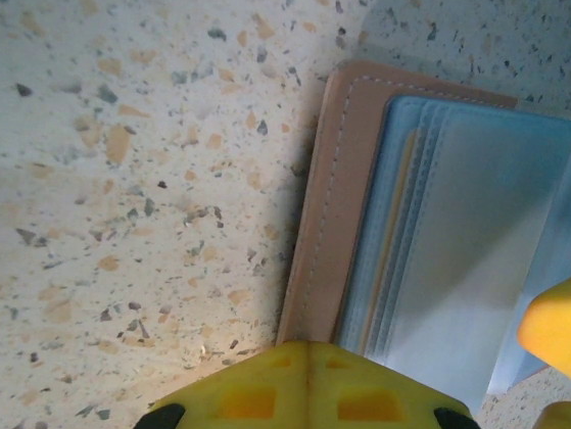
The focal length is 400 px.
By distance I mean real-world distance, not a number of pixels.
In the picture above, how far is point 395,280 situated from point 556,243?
7.3 centimetres

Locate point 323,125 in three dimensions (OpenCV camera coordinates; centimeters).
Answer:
(0.7, -1.7, 7.4)

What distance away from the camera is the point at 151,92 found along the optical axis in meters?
0.061

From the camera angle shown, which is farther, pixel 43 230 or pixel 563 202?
pixel 563 202

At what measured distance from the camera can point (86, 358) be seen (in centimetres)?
7.0

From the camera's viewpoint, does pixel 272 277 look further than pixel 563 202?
No

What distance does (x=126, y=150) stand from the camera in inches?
2.46

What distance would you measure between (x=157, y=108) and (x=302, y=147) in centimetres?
2.8

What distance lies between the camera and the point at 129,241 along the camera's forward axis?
67 millimetres

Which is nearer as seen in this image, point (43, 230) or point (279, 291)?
point (43, 230)

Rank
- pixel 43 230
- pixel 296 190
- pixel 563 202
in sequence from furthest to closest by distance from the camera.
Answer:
pixel 563 202
pixel 296 190
pixel 43 230

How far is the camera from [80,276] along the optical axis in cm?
6.5

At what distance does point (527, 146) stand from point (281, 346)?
76 millimetres

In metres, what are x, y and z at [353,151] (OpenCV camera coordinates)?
(0.013, -0.012, 0.077)

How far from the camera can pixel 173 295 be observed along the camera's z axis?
7.5 cm

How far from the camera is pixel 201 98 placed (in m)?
0.065

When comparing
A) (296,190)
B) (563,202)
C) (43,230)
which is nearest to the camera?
(43,230)

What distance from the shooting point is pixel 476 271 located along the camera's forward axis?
0.333ft

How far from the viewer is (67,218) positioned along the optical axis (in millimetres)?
62

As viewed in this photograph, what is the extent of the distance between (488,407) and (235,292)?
14.8 centimetres

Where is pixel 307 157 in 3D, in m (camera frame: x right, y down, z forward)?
(0.005, -0.011, 0.079)

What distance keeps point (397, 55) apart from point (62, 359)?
3.35 inches

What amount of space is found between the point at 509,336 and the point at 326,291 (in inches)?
3.03
